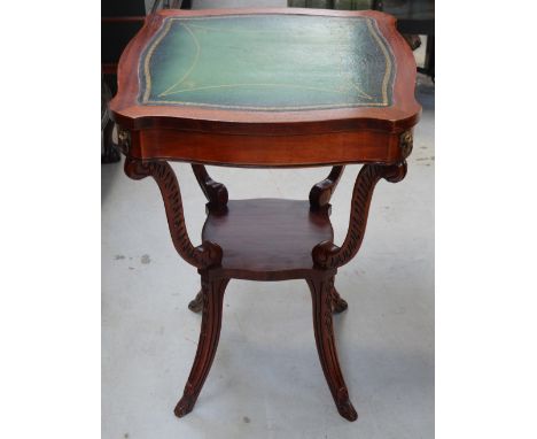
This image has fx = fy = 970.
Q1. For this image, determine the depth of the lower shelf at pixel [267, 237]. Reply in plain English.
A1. Somewhere near 2.06 m.

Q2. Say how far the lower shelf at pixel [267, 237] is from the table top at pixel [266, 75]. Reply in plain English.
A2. roughly 0.42 m

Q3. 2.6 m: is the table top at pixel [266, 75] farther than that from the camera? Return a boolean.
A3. False

